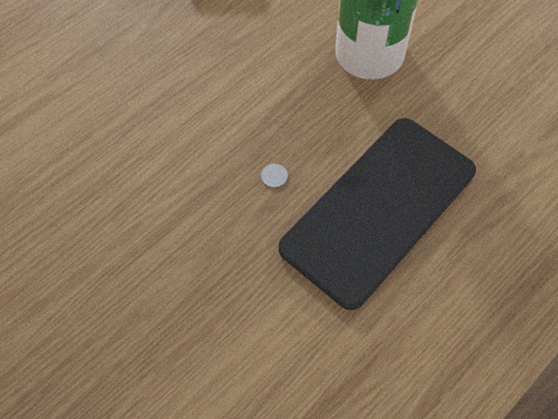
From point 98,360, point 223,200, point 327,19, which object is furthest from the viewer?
point 327,19

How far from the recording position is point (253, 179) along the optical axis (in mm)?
513

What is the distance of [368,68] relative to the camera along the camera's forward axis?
543 millimetres

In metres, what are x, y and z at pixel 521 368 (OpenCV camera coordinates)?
(0.164, 0.108, 0.444)

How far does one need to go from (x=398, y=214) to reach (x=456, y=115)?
110mm

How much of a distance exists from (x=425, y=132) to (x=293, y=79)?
0.393 feet

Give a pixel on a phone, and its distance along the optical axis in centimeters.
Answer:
(376, 212), 49.0 centimeters

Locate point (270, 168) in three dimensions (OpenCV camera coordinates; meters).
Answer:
(-0.007, -0.033, 0.515)

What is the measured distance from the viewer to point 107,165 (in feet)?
1.710

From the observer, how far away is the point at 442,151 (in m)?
0.513

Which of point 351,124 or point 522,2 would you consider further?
point 522,2

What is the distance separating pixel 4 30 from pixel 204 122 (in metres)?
0.209

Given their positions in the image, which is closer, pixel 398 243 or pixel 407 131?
pixel 398 243

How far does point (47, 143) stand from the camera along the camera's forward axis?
0.531m

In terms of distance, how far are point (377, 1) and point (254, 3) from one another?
0.157 m

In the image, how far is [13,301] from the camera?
0.471m

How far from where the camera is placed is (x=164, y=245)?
48.9cm

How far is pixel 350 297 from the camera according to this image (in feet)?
1.510
